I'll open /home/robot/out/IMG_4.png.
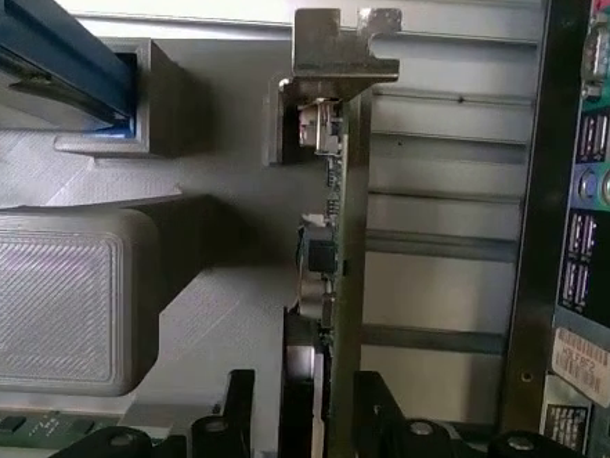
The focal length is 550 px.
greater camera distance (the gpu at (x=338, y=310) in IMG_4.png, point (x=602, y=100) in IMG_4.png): point (x=602, y=100) in IMG_4.png
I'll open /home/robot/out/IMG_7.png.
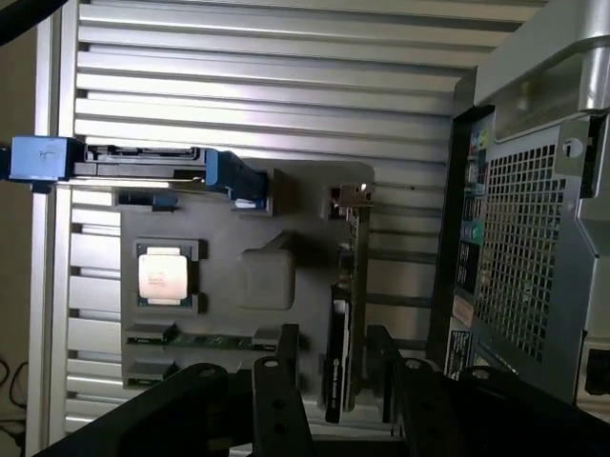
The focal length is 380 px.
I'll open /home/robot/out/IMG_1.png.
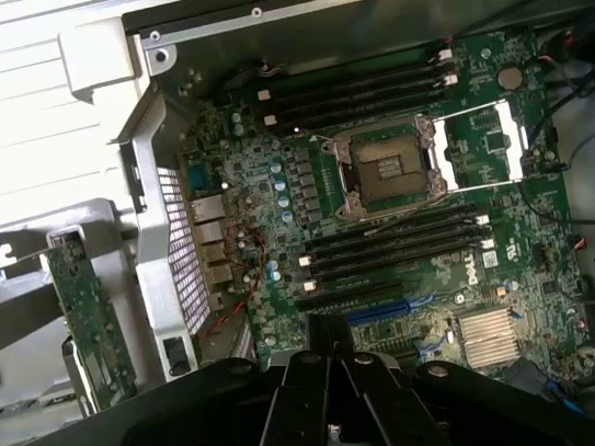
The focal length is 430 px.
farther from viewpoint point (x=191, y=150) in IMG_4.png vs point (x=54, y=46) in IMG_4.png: point (x=191, y=150) in IMG_4.png
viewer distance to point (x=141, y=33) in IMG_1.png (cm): 20.2
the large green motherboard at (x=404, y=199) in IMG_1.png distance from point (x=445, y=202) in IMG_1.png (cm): 3.4
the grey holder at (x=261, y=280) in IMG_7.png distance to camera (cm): 18.4
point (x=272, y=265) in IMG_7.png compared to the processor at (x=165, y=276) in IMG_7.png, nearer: point (x=272, y=265) in IMG_7.png
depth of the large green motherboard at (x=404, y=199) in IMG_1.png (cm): 35.6
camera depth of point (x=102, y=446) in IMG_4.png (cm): 9.5
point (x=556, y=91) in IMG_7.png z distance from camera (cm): 20.1
